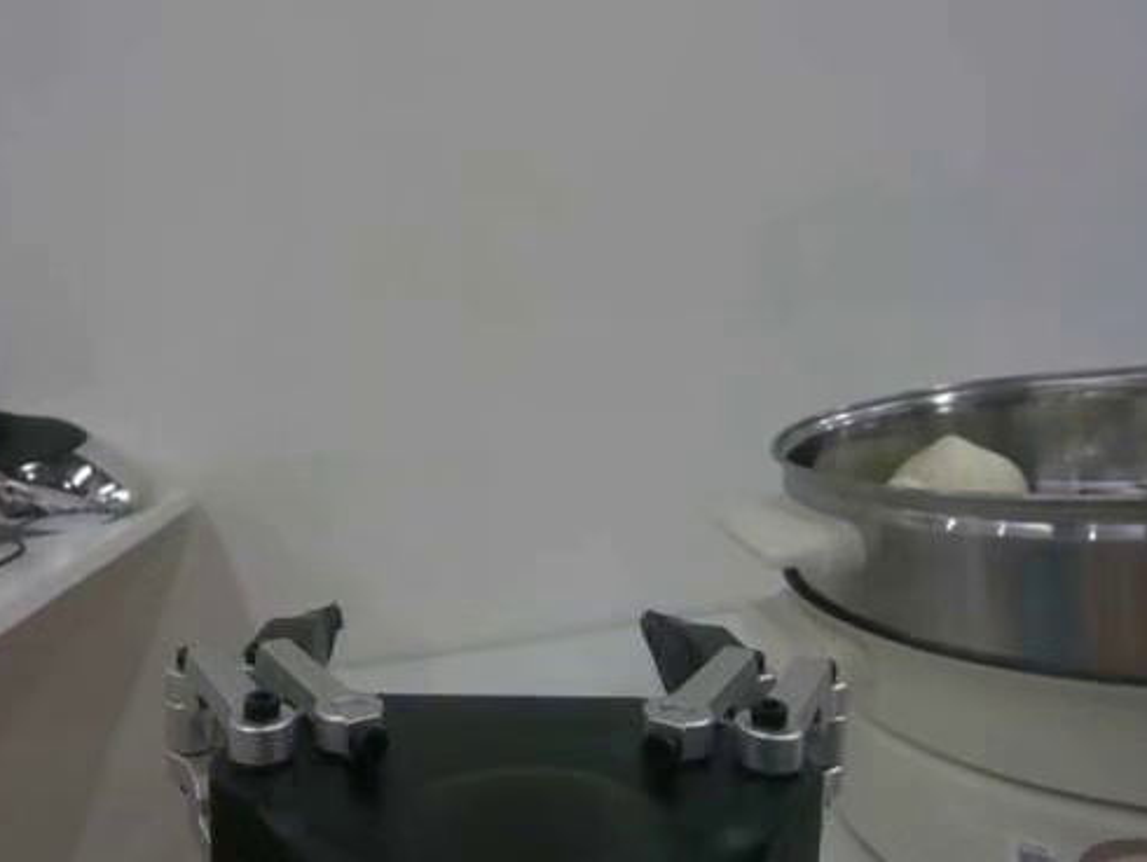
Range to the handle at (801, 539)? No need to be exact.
37 centimeters
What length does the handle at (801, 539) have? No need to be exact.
8 centimeters
